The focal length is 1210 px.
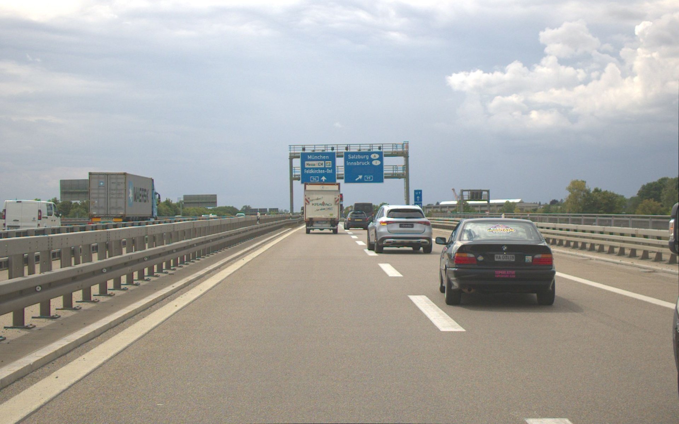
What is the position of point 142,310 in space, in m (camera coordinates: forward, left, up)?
(16.81, 2.70, -1.42)

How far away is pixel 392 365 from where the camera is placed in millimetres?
11596

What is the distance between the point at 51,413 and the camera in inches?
344

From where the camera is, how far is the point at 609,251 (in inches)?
1486

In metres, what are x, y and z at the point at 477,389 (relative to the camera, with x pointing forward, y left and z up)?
(10.13, -1.17, -1.51)

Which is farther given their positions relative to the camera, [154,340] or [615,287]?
[615,287]

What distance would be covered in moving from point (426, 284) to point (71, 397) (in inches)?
558

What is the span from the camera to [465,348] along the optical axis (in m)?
13.0

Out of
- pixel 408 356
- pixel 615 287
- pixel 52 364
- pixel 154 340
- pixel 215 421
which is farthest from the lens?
pixel 615 287

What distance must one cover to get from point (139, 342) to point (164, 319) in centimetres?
275

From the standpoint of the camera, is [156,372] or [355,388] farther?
[156,372]

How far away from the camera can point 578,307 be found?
60.2 ft

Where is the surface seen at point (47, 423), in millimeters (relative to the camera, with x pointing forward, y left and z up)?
(8375, 2001, -1481)

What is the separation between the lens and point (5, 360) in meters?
11.2

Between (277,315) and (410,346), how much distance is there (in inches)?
157

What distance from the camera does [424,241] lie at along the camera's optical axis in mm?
39176

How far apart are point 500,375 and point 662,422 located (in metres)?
2.55

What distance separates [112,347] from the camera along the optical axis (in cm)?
1300

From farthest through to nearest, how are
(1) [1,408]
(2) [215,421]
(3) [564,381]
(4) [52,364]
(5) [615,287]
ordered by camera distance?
(5) [615,287], (4) [52,364], (3) [564,381], (1) [1,408], (2) [215,421]

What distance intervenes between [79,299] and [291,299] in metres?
4.15

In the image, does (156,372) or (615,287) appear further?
(615,287)

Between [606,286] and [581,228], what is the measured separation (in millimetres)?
25491

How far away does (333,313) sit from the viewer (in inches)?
675
